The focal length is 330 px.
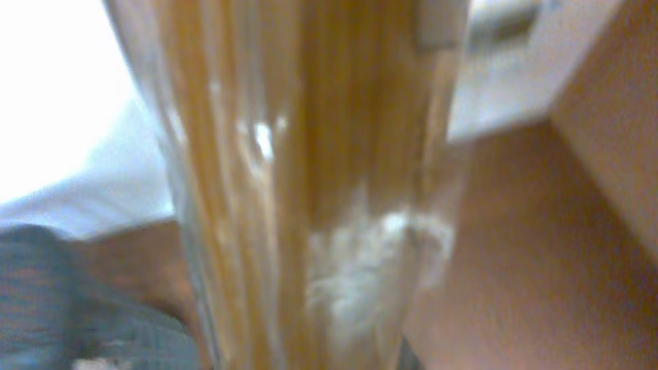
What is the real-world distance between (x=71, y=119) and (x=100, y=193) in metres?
0.155

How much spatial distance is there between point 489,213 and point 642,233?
0.193 m

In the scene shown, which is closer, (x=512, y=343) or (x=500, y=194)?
(x=512, y=343)

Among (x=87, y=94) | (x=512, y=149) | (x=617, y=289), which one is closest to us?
(x=87, y=94)

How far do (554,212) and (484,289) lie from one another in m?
0.160

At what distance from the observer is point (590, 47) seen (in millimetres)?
439

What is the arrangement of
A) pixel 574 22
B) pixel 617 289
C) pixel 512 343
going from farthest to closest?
pixel 617 289, pixel 574 22, pixel 512 343

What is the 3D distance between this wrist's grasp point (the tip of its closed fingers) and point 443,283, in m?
0.411

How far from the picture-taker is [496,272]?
45.6 cm

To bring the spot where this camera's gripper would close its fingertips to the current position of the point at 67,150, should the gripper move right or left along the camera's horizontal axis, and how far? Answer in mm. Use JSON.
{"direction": "left", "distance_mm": 295}

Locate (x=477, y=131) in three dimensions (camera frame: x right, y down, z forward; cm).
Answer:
(25.4, -8.9, 55.7)

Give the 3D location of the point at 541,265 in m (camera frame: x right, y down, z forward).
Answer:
(0.294, 0.112, 0.452)

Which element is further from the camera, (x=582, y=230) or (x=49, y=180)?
(x=582, y=230)

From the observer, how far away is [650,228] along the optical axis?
1.454ft

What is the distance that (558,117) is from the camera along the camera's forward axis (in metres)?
0.542

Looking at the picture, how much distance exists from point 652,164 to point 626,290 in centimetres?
16.3

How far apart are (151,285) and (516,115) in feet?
2.100

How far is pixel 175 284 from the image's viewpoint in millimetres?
503

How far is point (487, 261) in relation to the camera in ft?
1.520

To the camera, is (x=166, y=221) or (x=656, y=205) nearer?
(x=656, y=205)

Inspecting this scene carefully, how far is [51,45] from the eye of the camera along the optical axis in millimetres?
272

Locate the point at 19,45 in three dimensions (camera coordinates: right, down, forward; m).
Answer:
(-0.247, -0.111, 0.266)

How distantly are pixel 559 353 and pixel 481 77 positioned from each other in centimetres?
35.6

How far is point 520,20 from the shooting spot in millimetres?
361

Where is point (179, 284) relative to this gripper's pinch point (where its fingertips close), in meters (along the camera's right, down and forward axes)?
(-0.222, 0.117, 0.407)

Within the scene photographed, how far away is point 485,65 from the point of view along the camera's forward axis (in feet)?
1.345

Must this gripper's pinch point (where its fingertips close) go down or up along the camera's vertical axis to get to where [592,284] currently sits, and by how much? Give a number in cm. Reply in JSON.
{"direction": "down", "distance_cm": 9.7}
